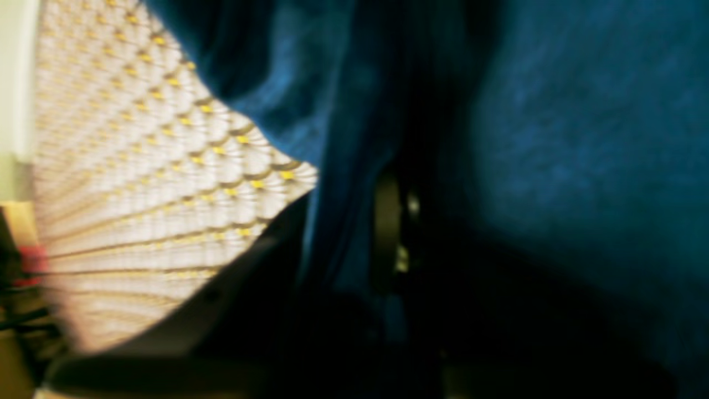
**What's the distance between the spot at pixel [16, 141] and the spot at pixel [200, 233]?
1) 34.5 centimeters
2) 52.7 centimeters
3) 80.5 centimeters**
2)

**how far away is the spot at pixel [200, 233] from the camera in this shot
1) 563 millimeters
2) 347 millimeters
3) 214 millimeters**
3)

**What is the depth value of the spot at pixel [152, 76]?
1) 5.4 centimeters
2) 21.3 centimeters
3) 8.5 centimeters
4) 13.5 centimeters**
2)

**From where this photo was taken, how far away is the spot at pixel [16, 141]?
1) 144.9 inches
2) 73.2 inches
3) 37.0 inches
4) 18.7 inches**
4)

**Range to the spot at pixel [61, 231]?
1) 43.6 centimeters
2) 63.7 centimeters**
1)

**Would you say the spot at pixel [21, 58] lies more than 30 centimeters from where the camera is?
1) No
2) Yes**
2)

